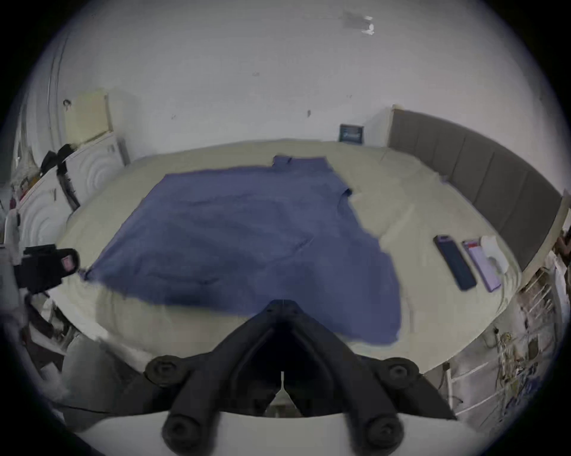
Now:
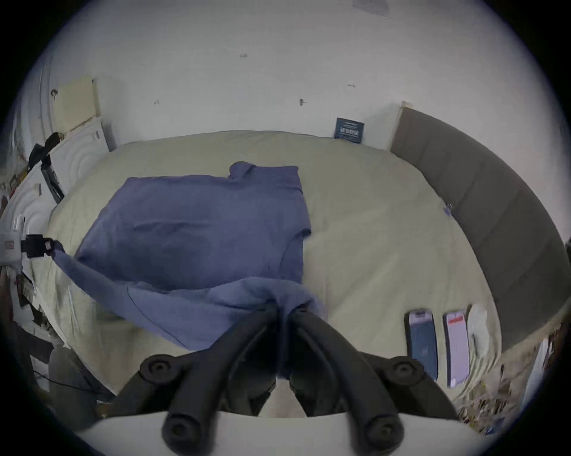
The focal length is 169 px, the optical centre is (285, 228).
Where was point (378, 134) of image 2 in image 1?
[376, 135]
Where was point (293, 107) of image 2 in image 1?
[300, 118]
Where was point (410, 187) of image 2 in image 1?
[410, 167]
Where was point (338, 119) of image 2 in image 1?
[341, 126]
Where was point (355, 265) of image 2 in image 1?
[389, 210]
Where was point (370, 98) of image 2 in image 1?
[365, 104]
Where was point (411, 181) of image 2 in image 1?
[411, 164]
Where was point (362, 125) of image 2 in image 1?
[362, 128]
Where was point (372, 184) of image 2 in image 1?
[381, 167]
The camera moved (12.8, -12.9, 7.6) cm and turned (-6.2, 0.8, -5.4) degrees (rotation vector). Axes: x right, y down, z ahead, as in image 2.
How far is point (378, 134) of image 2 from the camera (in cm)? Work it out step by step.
Match in image 1: (376, 135)
Lens distortion: too large to triangulate
Depth: about 86.4 cm
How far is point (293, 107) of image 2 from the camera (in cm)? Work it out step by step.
Match in image 1: (300, 118)
Lens distortion: too large to triangulate
Depth: about 80.6 cm
